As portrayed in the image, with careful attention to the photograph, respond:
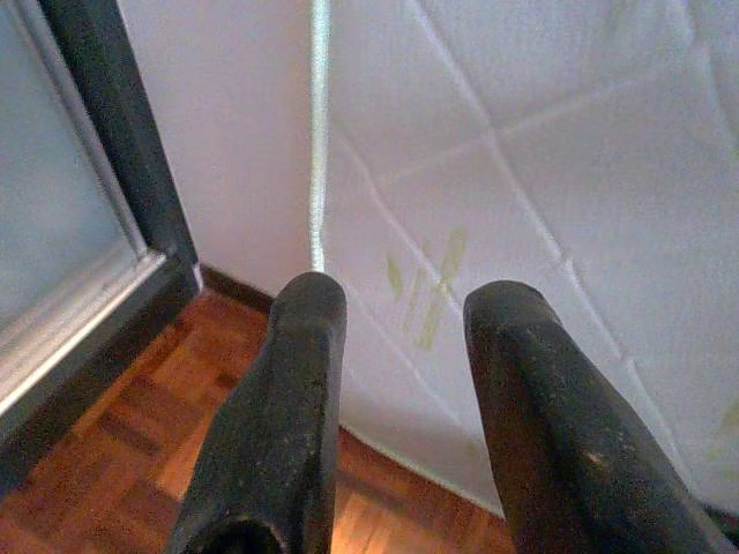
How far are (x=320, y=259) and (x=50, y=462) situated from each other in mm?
588

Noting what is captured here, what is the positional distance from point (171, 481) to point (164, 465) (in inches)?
1.11

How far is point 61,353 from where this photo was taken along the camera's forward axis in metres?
0.698

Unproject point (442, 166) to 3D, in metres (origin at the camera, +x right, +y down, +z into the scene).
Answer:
(0.045, -0.071, 0.300)

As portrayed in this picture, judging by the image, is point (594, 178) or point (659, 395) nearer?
point (594, 178)

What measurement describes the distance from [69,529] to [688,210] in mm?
806

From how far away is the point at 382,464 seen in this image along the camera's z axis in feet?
2.383

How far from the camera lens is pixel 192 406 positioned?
0.767 meters

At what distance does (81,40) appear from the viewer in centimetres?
51.4

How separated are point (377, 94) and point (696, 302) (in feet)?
0.781

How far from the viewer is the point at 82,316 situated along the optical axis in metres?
0.730

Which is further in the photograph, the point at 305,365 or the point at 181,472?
the point at 181,472

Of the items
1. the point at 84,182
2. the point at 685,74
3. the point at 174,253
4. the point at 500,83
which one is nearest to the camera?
the point at 685,74

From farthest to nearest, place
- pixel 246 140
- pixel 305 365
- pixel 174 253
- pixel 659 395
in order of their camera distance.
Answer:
pixel 174 253 → pixel 246 140 → pixel 659 395 → pixel 305 365

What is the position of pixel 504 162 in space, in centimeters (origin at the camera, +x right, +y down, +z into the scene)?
(7.8, -6.8, 27.8)

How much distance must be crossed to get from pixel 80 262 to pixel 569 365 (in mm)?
834

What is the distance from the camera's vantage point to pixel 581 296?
1.073 feet

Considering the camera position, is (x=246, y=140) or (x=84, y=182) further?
(x=84, y=182)

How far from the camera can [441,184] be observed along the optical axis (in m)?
0.310

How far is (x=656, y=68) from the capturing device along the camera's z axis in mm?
210

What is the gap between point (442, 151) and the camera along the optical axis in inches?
11.46

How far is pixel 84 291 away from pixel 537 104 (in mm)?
757

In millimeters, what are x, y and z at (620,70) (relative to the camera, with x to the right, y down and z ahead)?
(116, -97, 217)
